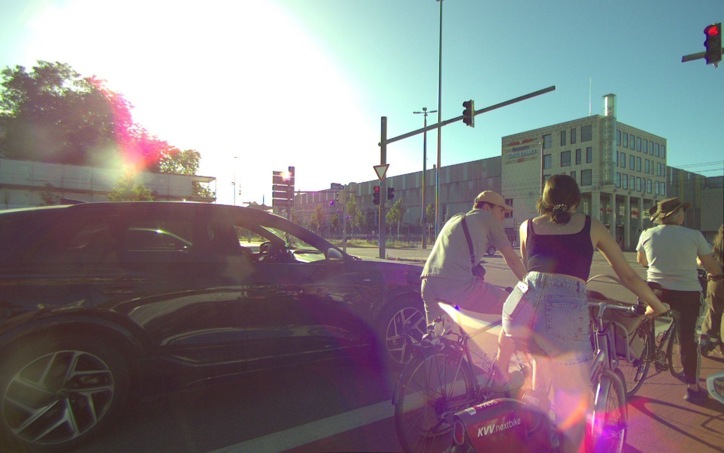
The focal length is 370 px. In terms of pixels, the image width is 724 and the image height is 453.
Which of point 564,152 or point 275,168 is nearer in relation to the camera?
point 275,168

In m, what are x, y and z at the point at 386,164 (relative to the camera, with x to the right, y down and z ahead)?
(0.94, -2.73, 16.17)

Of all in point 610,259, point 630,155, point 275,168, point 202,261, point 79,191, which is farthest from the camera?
point 630,155

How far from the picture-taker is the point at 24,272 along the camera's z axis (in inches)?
101

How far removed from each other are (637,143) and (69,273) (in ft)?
281

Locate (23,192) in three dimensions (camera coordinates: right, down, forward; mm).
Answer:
(-34509, -3560, 37606)

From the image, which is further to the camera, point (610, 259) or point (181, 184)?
point (181, 184)

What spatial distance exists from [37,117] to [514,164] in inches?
2880

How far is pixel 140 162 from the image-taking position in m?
49.9

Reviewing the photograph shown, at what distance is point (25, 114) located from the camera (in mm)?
44027

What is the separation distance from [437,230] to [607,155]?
69.4m

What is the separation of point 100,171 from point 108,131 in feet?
28.4

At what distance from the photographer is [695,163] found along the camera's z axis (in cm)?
2733

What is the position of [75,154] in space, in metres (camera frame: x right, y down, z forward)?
(-34.89, -8.70, 44.87)

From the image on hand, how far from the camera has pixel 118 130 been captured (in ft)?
157

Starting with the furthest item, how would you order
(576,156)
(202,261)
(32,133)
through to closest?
(576,156)
(32,133)
(202,261)

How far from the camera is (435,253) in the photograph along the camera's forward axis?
8.42 feet

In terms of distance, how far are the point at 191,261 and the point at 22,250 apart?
1022mm

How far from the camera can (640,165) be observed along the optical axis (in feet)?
226

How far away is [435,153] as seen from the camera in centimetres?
1977

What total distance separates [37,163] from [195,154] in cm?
2923

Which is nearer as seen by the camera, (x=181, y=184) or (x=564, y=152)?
(x=181, y=184)

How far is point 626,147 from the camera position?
66.2 m
